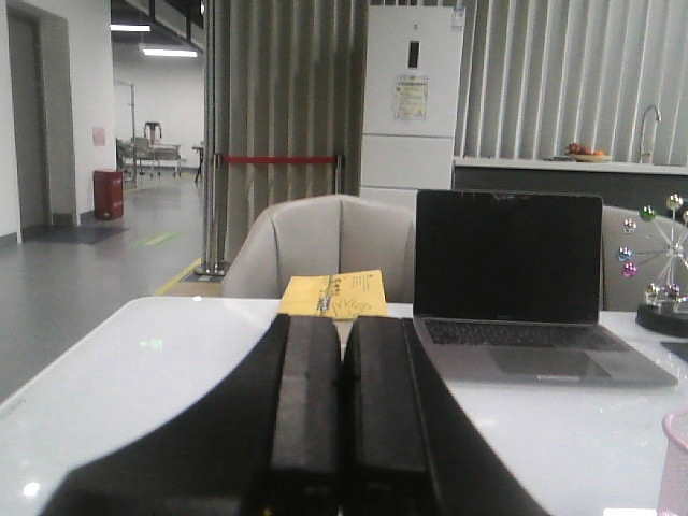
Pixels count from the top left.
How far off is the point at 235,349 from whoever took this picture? The point at 235,349 sits about 72.4 centimeters away.
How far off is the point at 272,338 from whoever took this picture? The point at 272,338 sits about 10.5 centimeters away.
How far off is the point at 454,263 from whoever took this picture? The point at 454,263 sits about 85.3 centimeters away.
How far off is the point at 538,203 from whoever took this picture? The point at 538,203 sits about 85.1 centimeters away.
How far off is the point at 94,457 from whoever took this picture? The point at 94,457 sits about 47.7 centimeters away.
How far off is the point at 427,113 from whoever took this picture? The point at 427,113 sits about 333.8 centimeters away.
